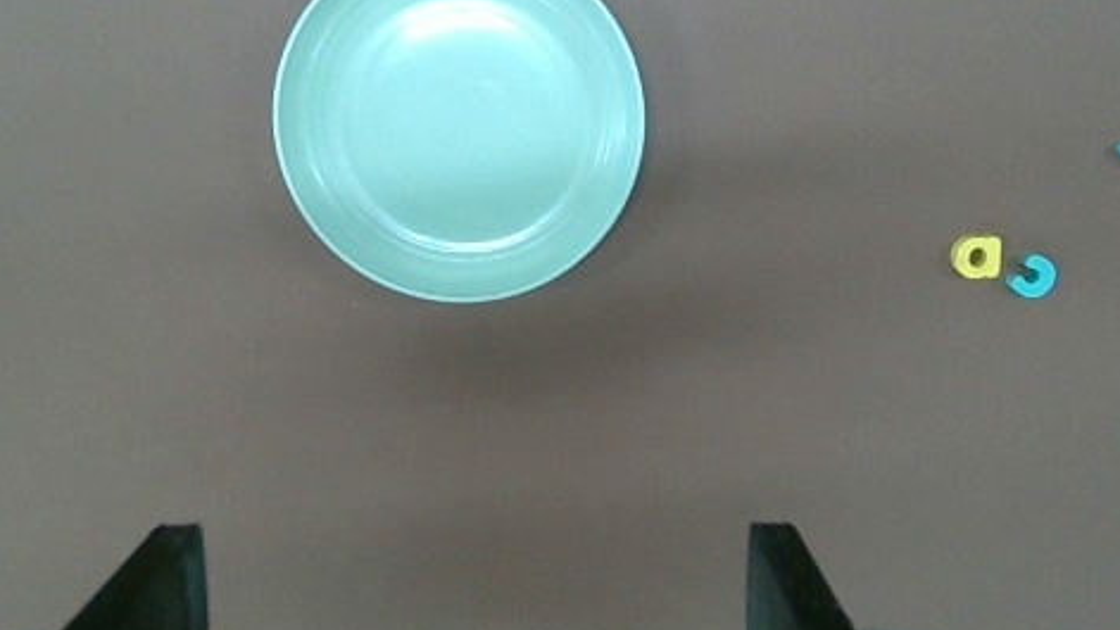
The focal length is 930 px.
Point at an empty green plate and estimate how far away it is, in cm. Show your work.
Position in the image: (462, 122)
Edge pixels: (272, 118), (645, 118)
Span in pixels = 645 - 272 = 373 px
Actual span ≈ 19.9 cm
Depth = focal length * actual span / span in pixels = 930 * 19.9 / 373 = 49.6 cm
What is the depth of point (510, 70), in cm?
50.3
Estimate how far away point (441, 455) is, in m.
0.553
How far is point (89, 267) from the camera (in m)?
0.536
